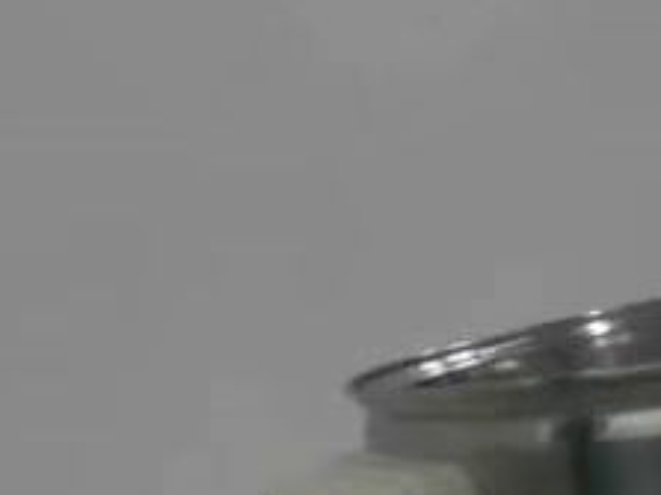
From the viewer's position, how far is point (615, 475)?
0.780 feet

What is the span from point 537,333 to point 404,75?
29.3 centimetres

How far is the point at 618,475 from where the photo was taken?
237 mm

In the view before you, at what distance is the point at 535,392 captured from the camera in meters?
0.250

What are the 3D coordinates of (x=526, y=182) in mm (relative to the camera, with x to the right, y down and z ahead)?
(139, -46, 732)

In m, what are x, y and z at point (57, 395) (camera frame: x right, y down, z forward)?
(-0.180, 0.097, 0.621)

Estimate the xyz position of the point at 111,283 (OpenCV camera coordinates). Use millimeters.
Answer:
(-146, 24, 637)

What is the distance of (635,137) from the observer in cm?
76.0

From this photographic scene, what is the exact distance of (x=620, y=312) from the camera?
475mm

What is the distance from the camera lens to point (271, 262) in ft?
2.202

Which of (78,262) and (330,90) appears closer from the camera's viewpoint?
(78,262)

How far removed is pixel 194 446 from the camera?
0.647 metres

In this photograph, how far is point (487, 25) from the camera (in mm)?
731

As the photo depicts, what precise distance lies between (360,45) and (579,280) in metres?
0.233

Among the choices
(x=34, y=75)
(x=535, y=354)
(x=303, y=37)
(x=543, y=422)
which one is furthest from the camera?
(x=303, y=37)

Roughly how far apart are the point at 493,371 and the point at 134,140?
12.30 inches

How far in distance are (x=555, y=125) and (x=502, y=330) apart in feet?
0.506

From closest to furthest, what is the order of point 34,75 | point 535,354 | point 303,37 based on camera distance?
point 535,354, point 34,75, point 303,37

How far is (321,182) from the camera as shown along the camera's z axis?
0.685 meters

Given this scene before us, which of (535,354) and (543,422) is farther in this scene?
(535,354)

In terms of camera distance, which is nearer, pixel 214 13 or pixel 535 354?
pixel 535 354

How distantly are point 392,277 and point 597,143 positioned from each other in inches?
7.35

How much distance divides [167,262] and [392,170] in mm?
173
